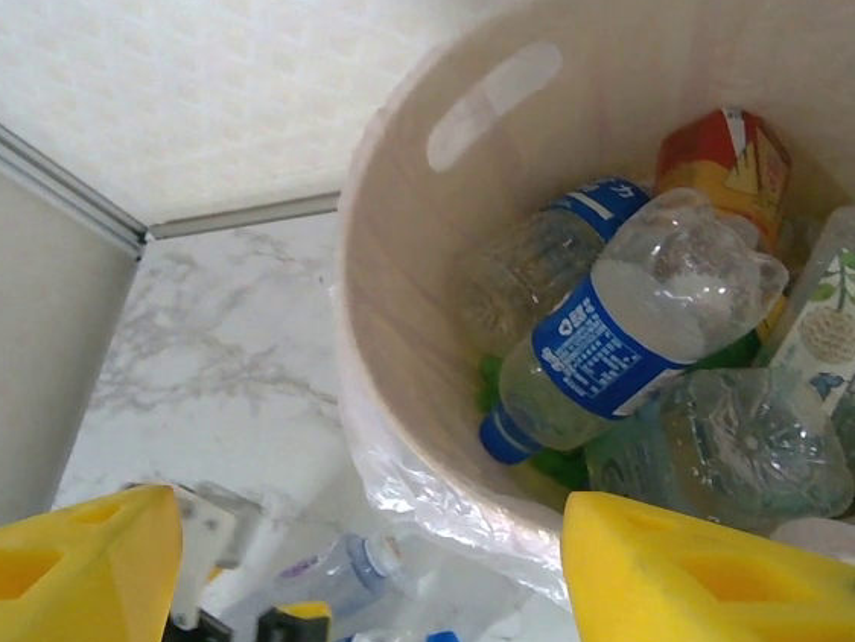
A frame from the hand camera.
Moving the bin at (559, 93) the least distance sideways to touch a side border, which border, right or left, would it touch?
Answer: right
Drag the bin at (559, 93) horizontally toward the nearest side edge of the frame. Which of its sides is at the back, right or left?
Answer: left
